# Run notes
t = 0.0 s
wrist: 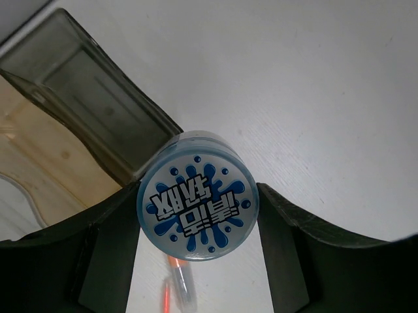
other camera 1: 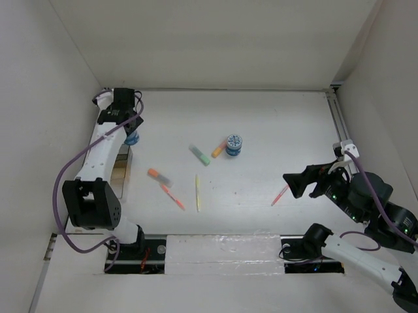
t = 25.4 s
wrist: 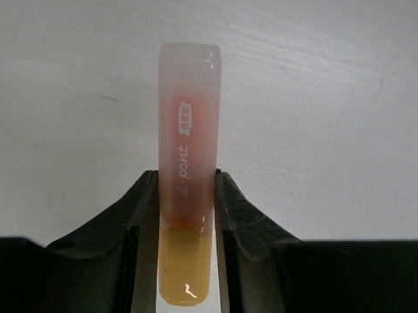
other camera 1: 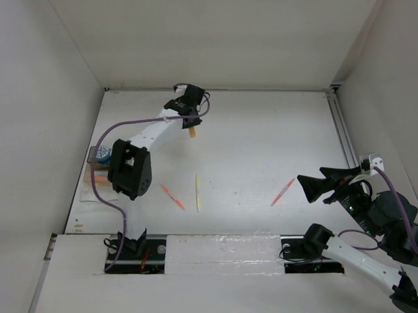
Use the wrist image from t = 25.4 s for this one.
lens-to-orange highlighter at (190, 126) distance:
13.5 centimeters
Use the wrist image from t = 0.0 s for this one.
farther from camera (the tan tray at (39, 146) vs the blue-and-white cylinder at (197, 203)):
The tan tray
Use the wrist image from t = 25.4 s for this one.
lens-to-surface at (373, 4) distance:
24.3 centimeters
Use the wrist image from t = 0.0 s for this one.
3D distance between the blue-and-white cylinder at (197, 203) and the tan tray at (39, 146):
25.7 centimeters
